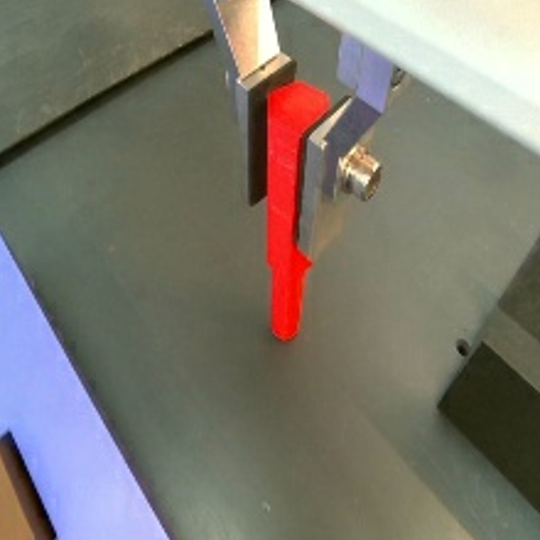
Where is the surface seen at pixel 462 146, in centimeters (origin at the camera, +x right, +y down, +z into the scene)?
(13.8, -6.7, 27.7)

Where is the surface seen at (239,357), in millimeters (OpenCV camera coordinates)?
(-16, 33, 196)

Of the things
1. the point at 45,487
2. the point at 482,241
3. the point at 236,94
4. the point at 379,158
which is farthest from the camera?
the point at 379,158

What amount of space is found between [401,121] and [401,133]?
11mm

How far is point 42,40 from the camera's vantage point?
0.26m

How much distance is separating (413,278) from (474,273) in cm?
3.7

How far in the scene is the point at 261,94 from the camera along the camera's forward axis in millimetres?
140

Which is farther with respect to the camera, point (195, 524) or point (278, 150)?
point (195, 524)

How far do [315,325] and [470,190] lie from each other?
0.14 metres

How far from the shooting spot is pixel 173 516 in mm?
160

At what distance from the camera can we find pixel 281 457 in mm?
173

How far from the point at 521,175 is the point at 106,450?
0.925 feet

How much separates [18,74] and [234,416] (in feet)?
0.74

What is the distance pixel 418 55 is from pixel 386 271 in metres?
0.16

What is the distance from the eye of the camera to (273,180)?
143 millimetres

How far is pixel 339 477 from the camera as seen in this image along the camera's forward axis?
16.9 cm

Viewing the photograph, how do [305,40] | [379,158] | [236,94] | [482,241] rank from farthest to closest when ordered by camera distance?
[305,40], [379,158], [482,241], [236,94]

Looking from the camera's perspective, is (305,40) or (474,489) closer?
(474,489)

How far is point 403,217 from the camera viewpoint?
0.799 ft

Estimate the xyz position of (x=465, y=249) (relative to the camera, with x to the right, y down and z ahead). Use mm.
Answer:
(118, -9, 233)

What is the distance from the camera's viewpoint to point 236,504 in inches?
6.41

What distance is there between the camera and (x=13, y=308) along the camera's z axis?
0.14 metres
